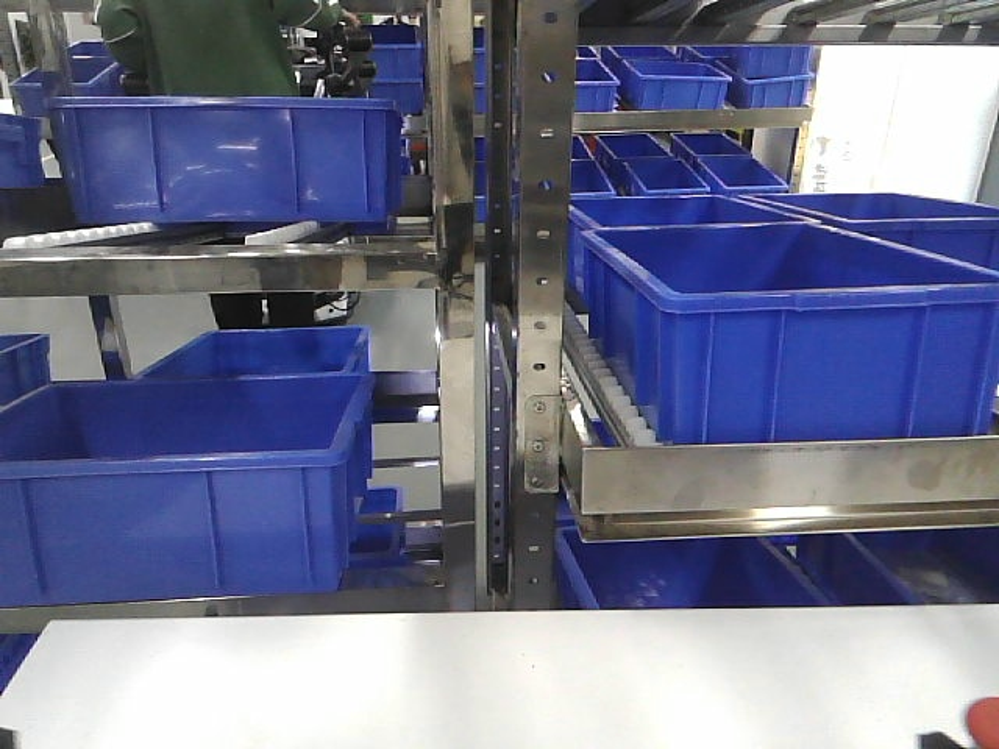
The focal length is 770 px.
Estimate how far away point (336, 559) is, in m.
0.876
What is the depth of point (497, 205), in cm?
144.8
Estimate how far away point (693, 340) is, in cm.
71.7
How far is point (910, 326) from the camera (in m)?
0.725
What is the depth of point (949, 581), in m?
1.434
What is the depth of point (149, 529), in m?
0.844
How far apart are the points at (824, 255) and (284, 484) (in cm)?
78.8
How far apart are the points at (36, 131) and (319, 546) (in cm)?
95.8
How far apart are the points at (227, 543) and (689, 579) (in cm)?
86.1
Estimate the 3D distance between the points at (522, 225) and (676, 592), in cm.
88.0
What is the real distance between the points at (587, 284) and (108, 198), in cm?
70.1
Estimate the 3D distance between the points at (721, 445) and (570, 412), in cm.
16.8
